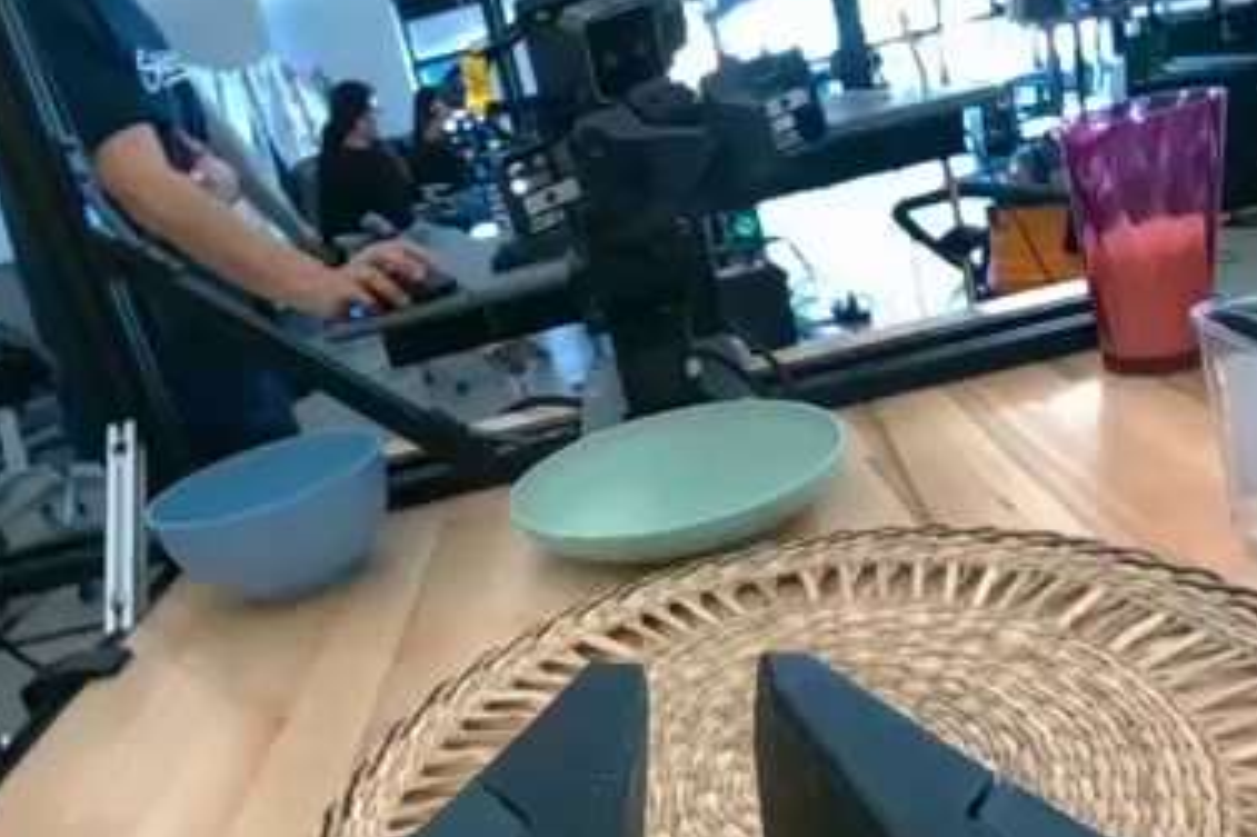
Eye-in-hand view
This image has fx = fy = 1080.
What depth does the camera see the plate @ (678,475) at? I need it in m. It's roughly 0.67 metres from the lens.
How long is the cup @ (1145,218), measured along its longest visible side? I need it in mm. Around 163 millimetres long.
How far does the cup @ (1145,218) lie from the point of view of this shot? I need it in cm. It's about 64 centimetres away.
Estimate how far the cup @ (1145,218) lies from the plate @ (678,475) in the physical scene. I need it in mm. I'd say 319 millimetres.
